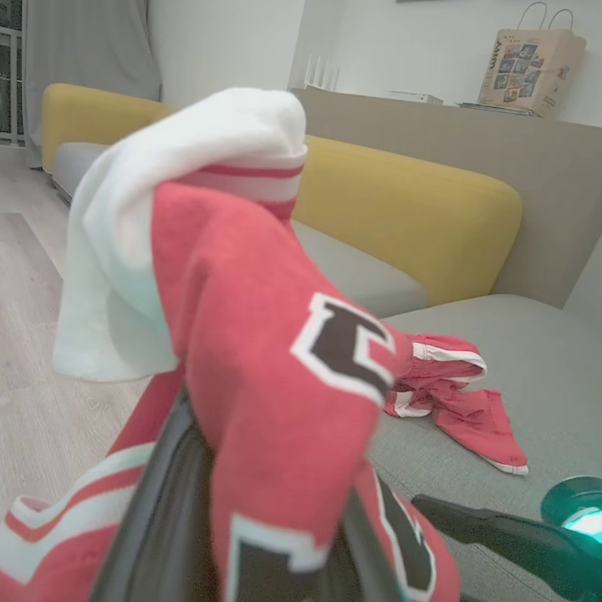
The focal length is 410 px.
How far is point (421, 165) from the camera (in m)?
1.345
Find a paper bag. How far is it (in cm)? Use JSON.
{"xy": [532, 58], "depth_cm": 140.1}
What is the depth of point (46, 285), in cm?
143.3
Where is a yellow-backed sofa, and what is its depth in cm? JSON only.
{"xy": [392, 201], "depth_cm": 136.6}
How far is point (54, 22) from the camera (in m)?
2.879
